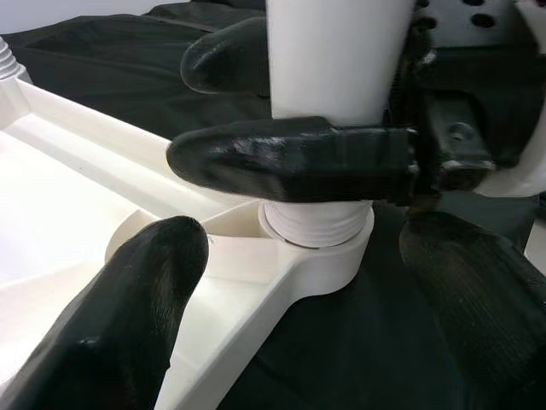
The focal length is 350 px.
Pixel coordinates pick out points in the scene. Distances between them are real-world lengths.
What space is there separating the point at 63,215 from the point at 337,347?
0.184m

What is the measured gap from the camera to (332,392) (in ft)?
0.468

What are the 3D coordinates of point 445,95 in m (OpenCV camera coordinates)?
(0.042, -0.027, 0.086)

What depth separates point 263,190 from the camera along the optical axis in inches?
3.50

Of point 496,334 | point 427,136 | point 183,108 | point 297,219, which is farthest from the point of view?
point 183,108

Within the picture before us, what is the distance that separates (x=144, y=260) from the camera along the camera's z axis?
0.070 m

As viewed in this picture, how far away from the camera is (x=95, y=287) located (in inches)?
2.48

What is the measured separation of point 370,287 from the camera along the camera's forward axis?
0.179 m

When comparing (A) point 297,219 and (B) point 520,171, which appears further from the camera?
(A) point 297,219

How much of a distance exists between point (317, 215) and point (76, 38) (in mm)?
461

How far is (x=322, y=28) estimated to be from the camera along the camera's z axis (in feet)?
0.245

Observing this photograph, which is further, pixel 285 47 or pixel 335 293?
pixel 335 293

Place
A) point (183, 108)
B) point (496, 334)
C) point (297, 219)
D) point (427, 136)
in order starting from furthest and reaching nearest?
point (183, 108) > point (297, 219) > point (427, 136) > point (496, 334)

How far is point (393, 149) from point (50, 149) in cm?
27.9

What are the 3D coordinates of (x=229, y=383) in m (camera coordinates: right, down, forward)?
(-0.020, 0.074, 0.143)

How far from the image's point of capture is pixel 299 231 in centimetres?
15.2

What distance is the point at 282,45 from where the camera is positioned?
0.271 ft

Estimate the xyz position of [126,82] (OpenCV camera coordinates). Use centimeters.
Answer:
(-15.5, -12.5, 35.7)

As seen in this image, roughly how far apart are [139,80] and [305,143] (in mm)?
338

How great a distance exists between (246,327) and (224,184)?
0.234 feet

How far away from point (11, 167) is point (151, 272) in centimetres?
26.2

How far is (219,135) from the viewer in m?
0.086

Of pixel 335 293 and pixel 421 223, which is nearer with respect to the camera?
pixel 421 223
